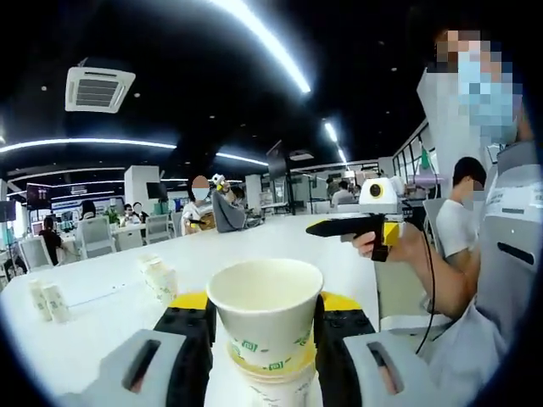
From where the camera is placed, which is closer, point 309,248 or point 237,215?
point 309,248

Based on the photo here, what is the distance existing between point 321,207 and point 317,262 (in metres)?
4.787

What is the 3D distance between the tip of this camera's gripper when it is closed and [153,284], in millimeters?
279

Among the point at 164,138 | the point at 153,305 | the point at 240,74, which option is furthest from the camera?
the point at 164,138

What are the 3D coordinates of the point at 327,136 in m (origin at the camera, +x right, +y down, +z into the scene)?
(1.596, -2.131, 4.529)

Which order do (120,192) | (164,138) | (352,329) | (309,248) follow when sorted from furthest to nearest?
1. (120,192)
2. (164,138)
3. (309,248)
4. (352,329)

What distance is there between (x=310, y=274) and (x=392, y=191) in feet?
0.859

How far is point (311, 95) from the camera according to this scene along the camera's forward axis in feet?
8.634

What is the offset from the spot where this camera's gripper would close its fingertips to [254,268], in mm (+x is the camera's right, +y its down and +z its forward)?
(-9, -10, 1)

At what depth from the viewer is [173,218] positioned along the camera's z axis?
1.677 m

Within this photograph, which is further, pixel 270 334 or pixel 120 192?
pixel 120 192

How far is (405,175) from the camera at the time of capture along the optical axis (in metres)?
5.158

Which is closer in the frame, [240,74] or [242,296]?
[242,296]

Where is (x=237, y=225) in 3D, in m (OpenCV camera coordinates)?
(-0.230, 0.089, 1.200)

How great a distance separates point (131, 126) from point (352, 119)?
15.758ft

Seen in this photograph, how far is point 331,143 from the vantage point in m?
5.087

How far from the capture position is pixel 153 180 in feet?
16.555

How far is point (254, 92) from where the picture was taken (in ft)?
8.038

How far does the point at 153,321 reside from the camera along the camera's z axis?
23.0 centimetres

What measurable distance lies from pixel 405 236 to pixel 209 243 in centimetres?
86.1

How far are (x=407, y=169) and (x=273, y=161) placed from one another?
578.3 cm

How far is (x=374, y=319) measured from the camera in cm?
21.4

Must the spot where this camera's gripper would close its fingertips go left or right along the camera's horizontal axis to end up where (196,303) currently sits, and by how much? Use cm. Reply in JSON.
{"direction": "left", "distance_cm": 4.1}

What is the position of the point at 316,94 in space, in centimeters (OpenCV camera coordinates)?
(79.6, -207.7, 259.9)

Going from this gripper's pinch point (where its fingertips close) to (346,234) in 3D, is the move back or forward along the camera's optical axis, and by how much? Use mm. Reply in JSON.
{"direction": "forward", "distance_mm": 169}

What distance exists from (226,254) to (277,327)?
2.054ft

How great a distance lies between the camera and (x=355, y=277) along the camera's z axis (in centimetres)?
37.1
